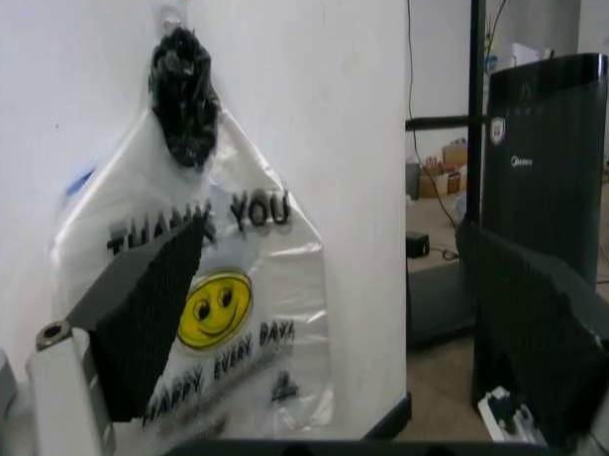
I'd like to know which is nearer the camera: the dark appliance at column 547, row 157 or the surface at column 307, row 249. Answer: the surface at column 307, row 249
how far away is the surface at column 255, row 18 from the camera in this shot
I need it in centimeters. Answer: 46.2 cm
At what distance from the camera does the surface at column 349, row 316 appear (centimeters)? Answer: 64.0 cm
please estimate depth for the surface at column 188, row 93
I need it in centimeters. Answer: 36.4 cm
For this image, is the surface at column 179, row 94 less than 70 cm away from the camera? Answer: yes
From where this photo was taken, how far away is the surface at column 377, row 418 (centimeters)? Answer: 73.0 cm
